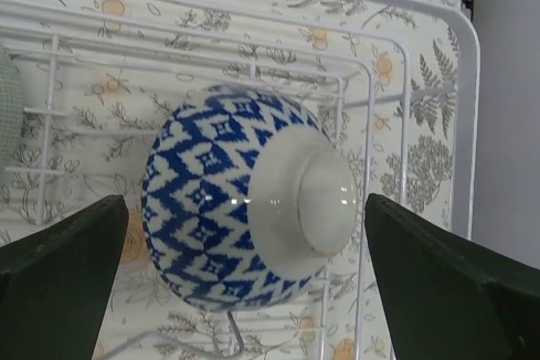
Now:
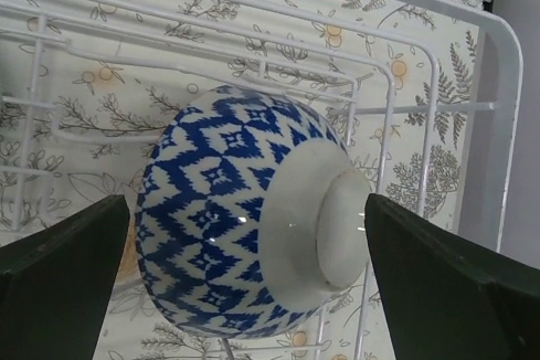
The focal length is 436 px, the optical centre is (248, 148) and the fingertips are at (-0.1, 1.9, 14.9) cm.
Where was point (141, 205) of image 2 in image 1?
[146, 190]
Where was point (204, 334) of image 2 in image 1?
[209, 306]
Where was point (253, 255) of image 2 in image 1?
[244, 225]
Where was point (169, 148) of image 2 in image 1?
[168, 139]
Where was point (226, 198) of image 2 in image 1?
[218, 176]
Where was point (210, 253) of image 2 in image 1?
[206, 225]
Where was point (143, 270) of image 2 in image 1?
[150, 247]
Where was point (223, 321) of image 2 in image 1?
[223, 289]
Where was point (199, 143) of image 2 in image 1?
[193, 132]
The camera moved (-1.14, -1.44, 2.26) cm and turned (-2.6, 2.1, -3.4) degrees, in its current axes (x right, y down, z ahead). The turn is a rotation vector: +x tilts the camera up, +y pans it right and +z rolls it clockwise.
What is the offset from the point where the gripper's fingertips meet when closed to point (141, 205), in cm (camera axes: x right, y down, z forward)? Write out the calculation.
In image 1: (146, 190)
Lens distortion: small
Without the rotation = (146, 190) rotated by (2.6, -2.1, 3.4) degrees = (128, 164)
Parallax in y = 164 − 205 = -41 px
Pixels from centre = 164 − 148 = 16 px
Depth = (focal length × move down − pixels from centre × move ahead) ÷ parallax = (436 × (-1.44) − 16 × 2.26) ÷ (-41) = (-627.84 − 36.16) ÷ (-41) = -664 ÷ (-41) = 16.2 cm
Right of the camera = (x − centre x) × depth ÷ focal length = (141 − 248) × 16.2 ÷ 436 = -4.0 cm
Down from the camera = (y − centre y) × depth ÷ focal length = (205 − 148) × 16.2 ÷ 436 = 2.1 cm
From the fingertips = (right, down, depth) − fingertips = (-4.0, 2.1, 16.2) − (-0.1, 1.9, 14.9) = (-3.9, 0.2, 1.3) cm
Is that point where the fingertips would close? maybe
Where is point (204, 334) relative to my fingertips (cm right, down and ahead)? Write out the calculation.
In image 1: (209, 306)
Lens distortion: small
Without the rotation = (209, 306) rotated by (2.6, -2.1, 3.4) degrees = (185, 282)
Parallax in y = 282 − 334 = -52 px
Pixels from centre = 282 − 148 = 134 px
Depth = (focal length × move down − pixels from centre × move ahead) ÷ parallax = (436 × (-1.44) − 134 × 2.26) ÷ (-52) = (-627.84 − 302.84) ÷ (-52) = -930.68 ÷ (-52) = 17.9 cm
Right of the camera = (x − centre x) × depth ÷ focal length = (204 − 248) × 17.9 ÷ 436 = -1.8 cm
Down from the camera = (y − centre y) × depth ÷ focal length = (334 − 148) × 17.9 ÷ 436 = 7.6 cm
From the fingertips = (right, down, depth) − fingertips = (-1.8, 7.6, 17.9) − (-0.1, 1.9, 14.9) = (-1.7, 5.7, 3.0) cm
Is that point where the fingertips would close? no
